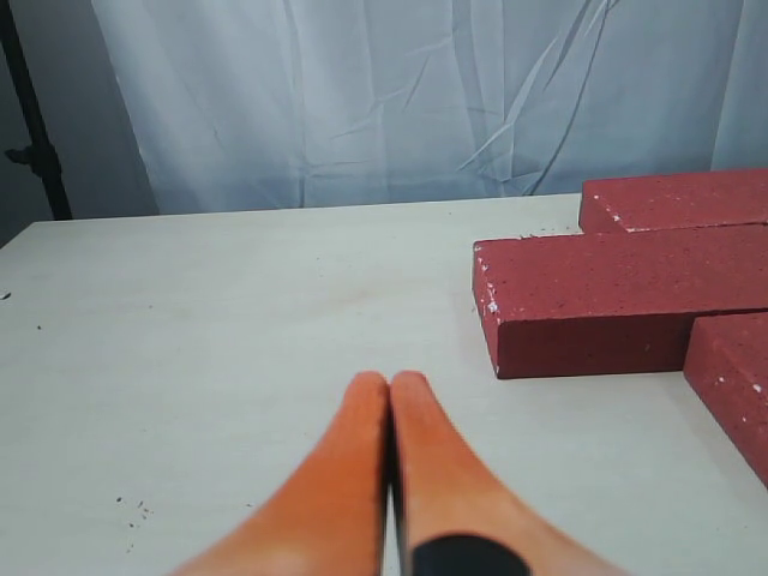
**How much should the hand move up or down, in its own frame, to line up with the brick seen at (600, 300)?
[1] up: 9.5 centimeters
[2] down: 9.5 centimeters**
[2] down: 9.5 centimeters

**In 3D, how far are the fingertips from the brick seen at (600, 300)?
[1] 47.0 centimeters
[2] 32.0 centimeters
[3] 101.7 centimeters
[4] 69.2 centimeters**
[2] 32.0 centimeters

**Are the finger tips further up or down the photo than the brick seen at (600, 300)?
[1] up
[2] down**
[2] down

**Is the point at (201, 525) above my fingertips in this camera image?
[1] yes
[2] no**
[2] no

